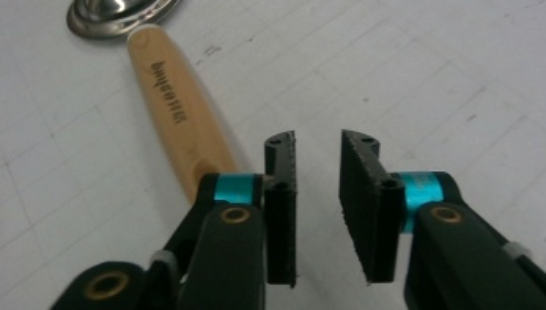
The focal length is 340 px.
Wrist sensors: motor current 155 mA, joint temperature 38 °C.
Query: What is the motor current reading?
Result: The motor current is 155 mA.
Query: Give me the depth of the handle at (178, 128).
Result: ~13.3 centimeters
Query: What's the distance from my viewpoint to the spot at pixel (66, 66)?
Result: ~18.8 centimeters
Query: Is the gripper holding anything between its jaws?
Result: No, nothing is between them.
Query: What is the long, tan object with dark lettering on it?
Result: It is the wooden handle of a utensil that has a shiny metal end.
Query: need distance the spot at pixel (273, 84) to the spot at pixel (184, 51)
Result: ~5.4 centimeters
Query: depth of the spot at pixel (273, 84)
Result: ~16.4 centimeters
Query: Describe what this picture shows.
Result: A black gripper with bright blue bands is open above a white surface with faint lines, next to a metal utensil with a wooden handle.
